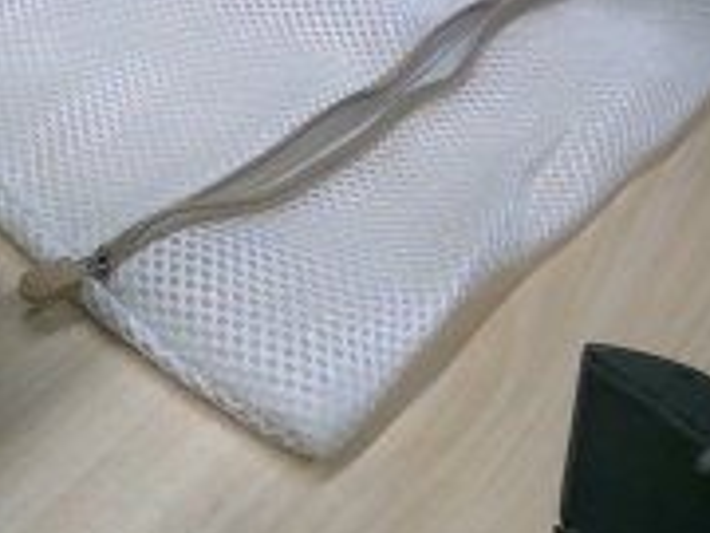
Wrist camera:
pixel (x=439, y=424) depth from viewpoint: 22.4cm
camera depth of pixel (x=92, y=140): 26.5cm
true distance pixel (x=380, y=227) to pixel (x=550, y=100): 9.5cm
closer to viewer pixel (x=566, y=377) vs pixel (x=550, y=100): Pixel (x=566, y=377)
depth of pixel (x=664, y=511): 8.3cm
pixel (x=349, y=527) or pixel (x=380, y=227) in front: Pixel (x=349, y=527)
